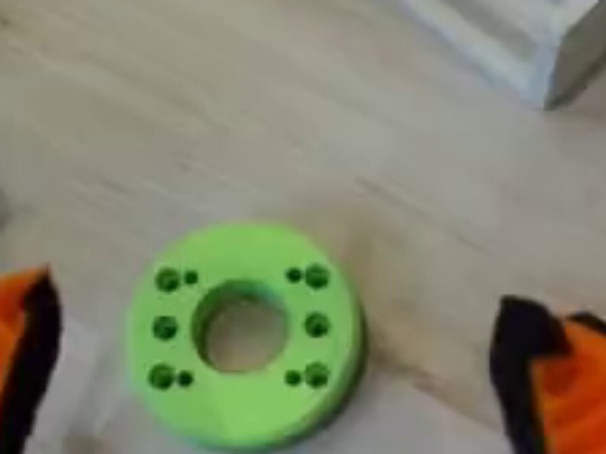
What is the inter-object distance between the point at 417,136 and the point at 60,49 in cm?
16.8

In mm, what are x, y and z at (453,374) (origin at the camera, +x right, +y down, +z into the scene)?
(56, 55, 372)

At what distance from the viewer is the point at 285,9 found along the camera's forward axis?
0.448 meters

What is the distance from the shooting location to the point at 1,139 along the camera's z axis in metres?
0.434

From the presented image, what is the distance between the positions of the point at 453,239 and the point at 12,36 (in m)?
0.224

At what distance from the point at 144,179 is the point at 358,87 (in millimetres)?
99

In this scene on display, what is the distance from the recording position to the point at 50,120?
435 mm

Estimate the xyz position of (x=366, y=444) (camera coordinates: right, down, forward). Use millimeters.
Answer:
(23, 80, 364)

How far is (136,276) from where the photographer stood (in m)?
0.400

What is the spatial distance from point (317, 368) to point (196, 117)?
0.430ft

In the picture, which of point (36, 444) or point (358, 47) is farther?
point (358, 47)

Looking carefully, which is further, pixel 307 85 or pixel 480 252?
pixel 307 85

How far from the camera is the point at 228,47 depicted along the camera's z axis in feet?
1.452

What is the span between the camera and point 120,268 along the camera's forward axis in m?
0.402

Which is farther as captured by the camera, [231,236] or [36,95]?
[36,95]

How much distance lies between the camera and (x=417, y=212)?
15.77 inches

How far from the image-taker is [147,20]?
0.453 metres

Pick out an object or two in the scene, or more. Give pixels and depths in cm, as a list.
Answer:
- lime-green disc (242, 336): 38.1 cm
